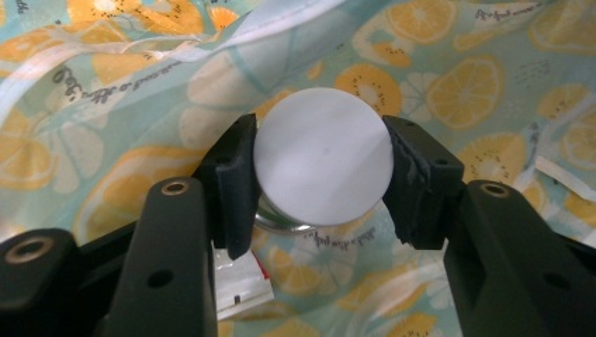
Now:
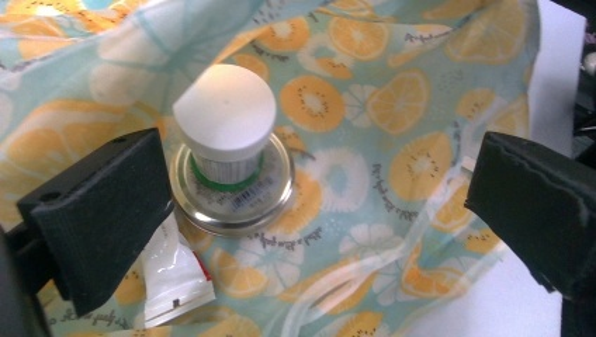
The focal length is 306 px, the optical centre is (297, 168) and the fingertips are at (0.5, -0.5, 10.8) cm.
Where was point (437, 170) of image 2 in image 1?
[507, 176]
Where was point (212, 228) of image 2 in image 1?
[269, 228]
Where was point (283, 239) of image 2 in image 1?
[337, 239]
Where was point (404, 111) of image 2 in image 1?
[469, 104]
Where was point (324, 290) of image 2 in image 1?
[383, 299]
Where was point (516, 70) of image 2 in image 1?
out of view
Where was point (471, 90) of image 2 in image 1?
[558, 86]
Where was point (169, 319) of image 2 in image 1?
[231, 314]
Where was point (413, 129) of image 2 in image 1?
[480, 126]
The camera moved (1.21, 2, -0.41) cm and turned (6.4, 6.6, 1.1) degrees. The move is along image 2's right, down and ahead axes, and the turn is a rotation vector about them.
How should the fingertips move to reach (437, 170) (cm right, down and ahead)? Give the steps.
Same point in image 1: (507, 176)
Lens distortion: small
Corrected for the turn = (507, 176) rotated by (-6.4, -6.6, -1.1) degrees = (461, 205)
Disparity in y = 205 − 170 = 35 px
Pixels from centre = 205 − 168 = 37 px
Depth = (focal length × move down − pixels from centre × move ahead) ÷ disparity = (306 × 2 − 37 × (-0.41)) ÷ 35 = (612 − (-15.17)) ÷ 35 = 627.17 ÷ 35 = 17.9 cm
Right of the camera = (x − centre x) × depth ÷ focal length = (437 − 297) × 17.9 ÷ 306 = 8.2 cm
Down from the camera = (y − centre y) × depth ÷ focal length = (170 − 168) × 17.9 ÷ 306 = 0.1 cm
From the fingertips = (right, down, depth) − fingertips = (8.2, 0.1, 17.9) − (0.5, -0.5, 10.8) = (7.7, 0.6, 7.1) cm
Between the fingers? no
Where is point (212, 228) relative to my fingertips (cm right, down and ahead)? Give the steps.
Same point in image 1: (269, 228)
Lens distortion: small
Corrected for the turn = (269, 228) rotated by (-6.4, -6.6, -1.1) degrees = (233, 267)
Disparity in y = 267 − 228 = 39 px
Pixels from centre = 267 − 168 = 99 px
Depth = (focal length × move down − pixels from centre × move ahead) ÷ disparity = (306 × 2 − 99 × (-0.41)) ÷ 39 = (612 − (-40.59)) ÷ 39 = 652.59 ÷ 39 = 16.7 cm
Right of the camera = (x − centre x) × depth ÷ focal length = (212 − 297) × 16.7 ÷ 306 = -4.6 cm
Down from the camera = (y − centre y) × depth ÷ focal length = (228 − 168) × 16.7 ÷ 306 = 3.3 cm
From the fingertips = (right, down, depth) − fingertips = (-4.6, 3.3, 16.7) − (0.5, -0.5, 10.8) = (-5.1, 3.8, 5.9) cm
Between the fingers? no
